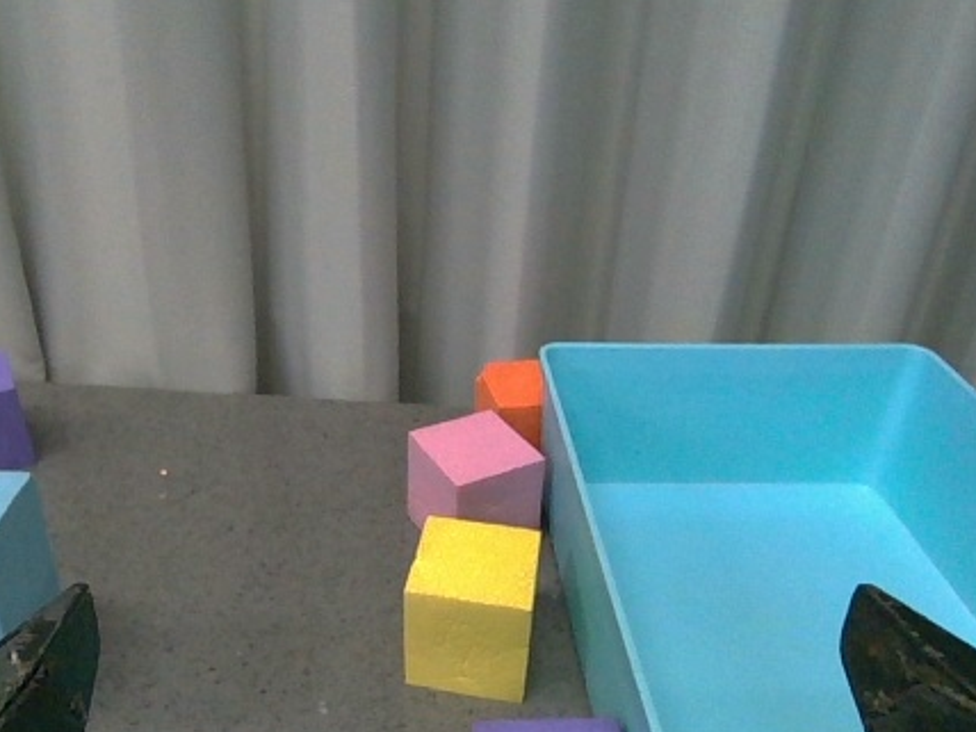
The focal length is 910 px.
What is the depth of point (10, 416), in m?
0.604
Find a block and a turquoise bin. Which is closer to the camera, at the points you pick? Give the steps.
Block: pixel (470, 594), depth ≈ 42.0 cm
Turquoise bin: pixel (737, 484), depth ≈ 60.3 cm
Depths: 42.0 < 60.3
Closer: block
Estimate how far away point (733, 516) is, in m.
0.572
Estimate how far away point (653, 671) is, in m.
0.461
